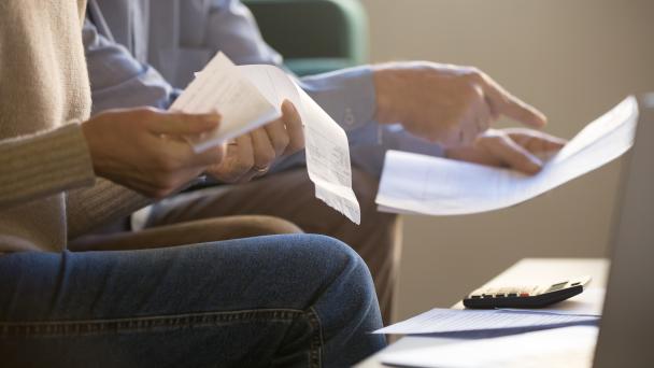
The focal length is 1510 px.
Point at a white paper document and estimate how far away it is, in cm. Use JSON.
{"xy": [499, 183], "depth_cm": 169.3}
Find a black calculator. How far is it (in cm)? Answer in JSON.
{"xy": [525, 295], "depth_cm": 137.9}
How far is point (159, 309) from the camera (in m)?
1.259
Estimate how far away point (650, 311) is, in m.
1.091
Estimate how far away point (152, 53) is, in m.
1.946
